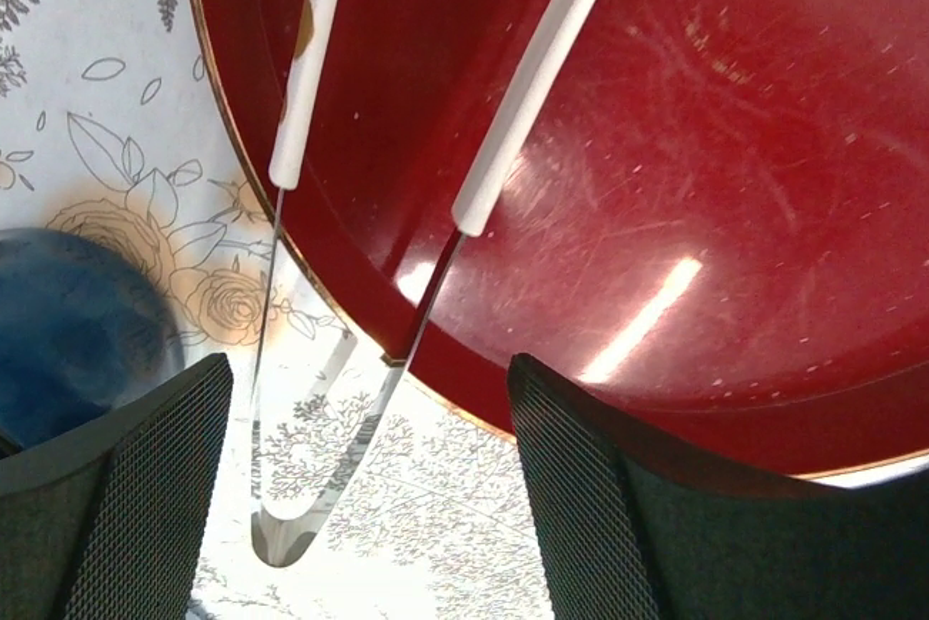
Looking through the camera, the red tray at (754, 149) is about 17.2 centimeters away.
To center on the red tray, the arm must translate right.
